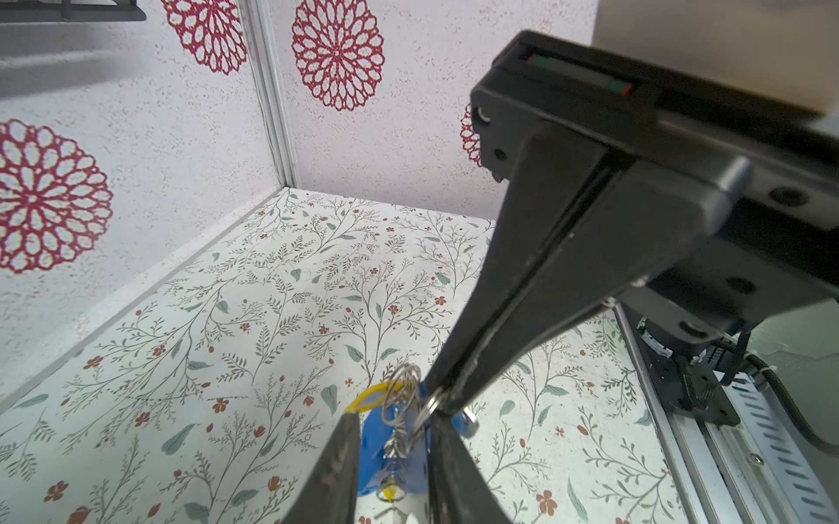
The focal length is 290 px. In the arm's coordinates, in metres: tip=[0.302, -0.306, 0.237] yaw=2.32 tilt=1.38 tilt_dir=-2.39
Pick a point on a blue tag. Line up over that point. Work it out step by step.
Blue tag: at (372, 444)
Where the gripper would land: (392, 428)
Gap right in the image ~ -0.005 m
Gap up in the image ~ -0.009 m
Image right, in the arm's axes = (cos(yaw), sin(yaw)) = (cos(2.32), sin(2.32)) = (-0.681, 0.732)
Image up, in the arm's axes = (-sin(yaw), cos(yaw)) = (-0.732, -0.681)
Move = gap right * image right + gap up * image up = -0.005 * (-0.681, 0.732) + (-0.009) * (-0.732, -0.681) = (0.010, 0.002) m
New position = tip + move = (0.302, -0.306) + (0.010, 0.002) = (0.312, -0.304) m
Length of the move = sqrt(0.010**2 + 0.002**2) = 0.010 m
Lined up to begin with (within 0.02 m)? 0.010 < 0.02, so yes
